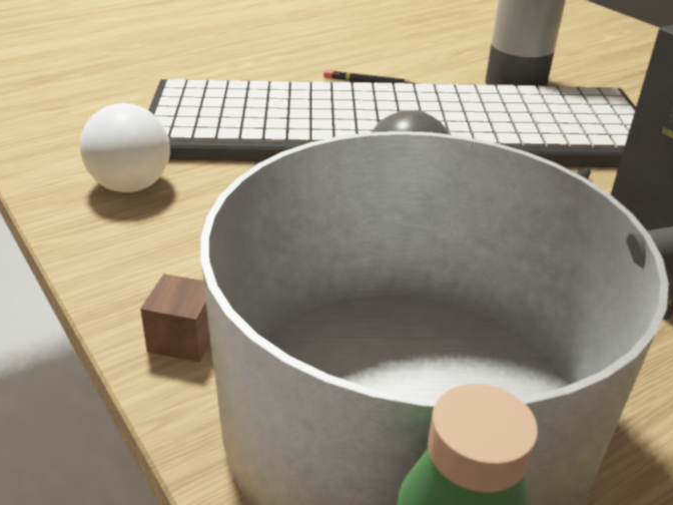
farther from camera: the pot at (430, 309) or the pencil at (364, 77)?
Farther: the pencil
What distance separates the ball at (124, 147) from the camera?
Approximately 20.9 inches.
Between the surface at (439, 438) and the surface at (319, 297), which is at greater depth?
The surface at (319, 297), it's more distant.
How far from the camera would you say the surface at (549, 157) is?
The camera is 24.5 inches from the surface at (549, 157).
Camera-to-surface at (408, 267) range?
18.4 inches from the camera.
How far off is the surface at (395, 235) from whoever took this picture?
Estimated at 17.9 inches.
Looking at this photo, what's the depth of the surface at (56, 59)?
30.4 inches.
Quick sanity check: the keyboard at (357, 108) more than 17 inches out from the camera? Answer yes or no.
Yes
